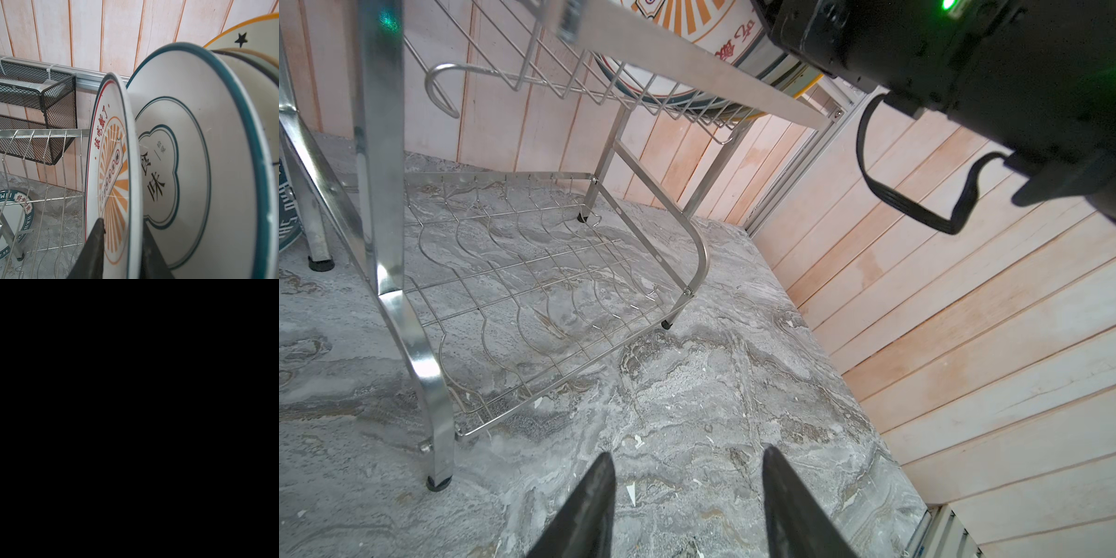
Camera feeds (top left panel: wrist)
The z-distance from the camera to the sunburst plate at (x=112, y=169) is 13.5 centimeters.
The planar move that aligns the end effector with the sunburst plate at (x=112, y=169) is 0.9 centimeters to the left and 0.5 centimeters up.
